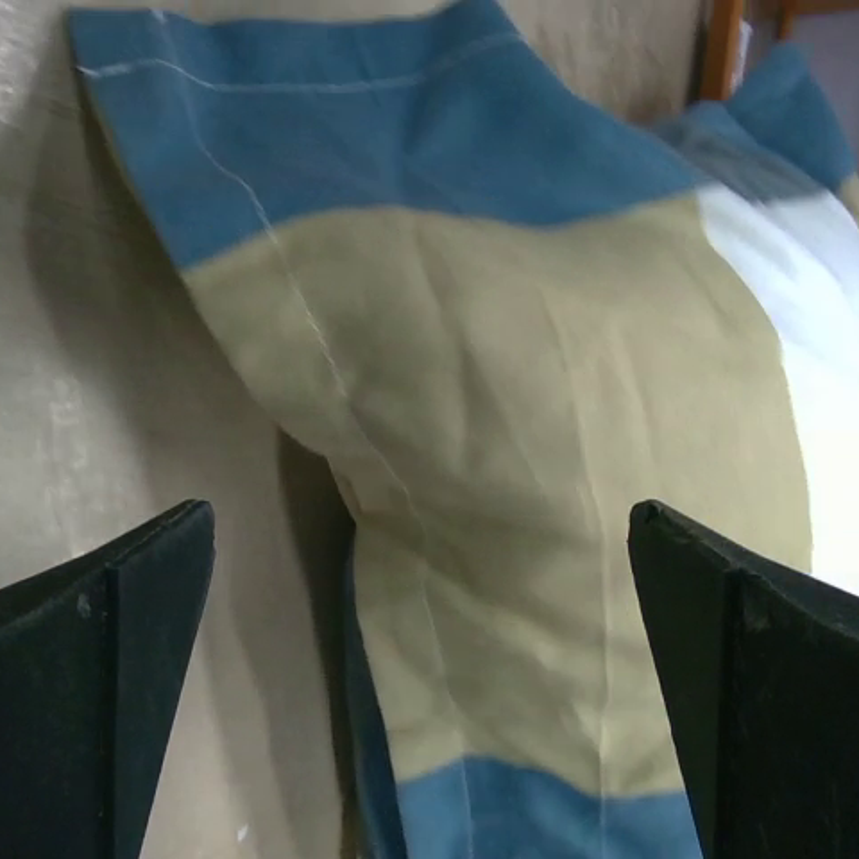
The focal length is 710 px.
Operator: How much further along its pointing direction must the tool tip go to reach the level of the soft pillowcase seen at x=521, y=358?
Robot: 3.3 centimetres
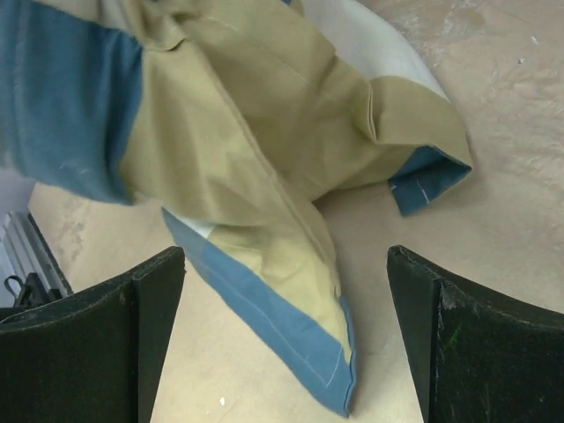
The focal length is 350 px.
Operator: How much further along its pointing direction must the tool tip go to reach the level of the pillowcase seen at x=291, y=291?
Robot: 3.1 centimetres
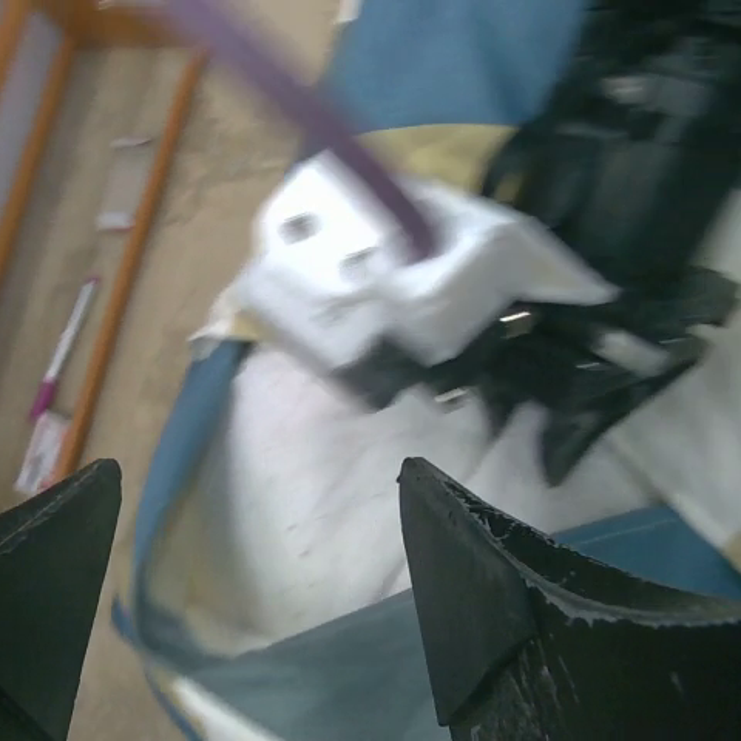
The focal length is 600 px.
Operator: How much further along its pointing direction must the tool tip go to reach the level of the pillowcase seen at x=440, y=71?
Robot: 25.3 centimetres
